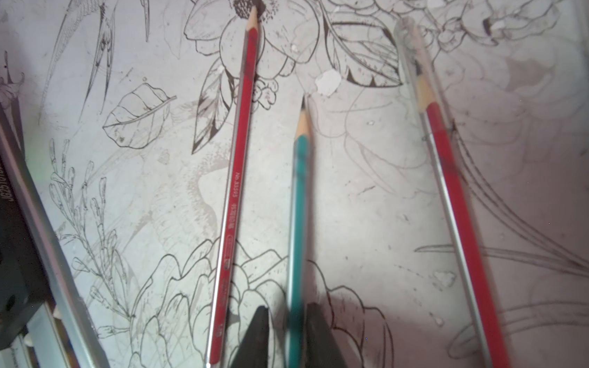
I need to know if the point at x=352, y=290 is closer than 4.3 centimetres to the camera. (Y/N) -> N
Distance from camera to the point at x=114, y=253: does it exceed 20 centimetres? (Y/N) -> N
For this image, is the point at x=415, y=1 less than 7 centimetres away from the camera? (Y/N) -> N
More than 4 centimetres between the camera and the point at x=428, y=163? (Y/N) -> Y
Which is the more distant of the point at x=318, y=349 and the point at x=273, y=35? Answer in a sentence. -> The point at x=273, y=35 is more distant.
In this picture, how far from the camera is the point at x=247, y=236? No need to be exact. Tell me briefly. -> Depth: 11 centimetres.
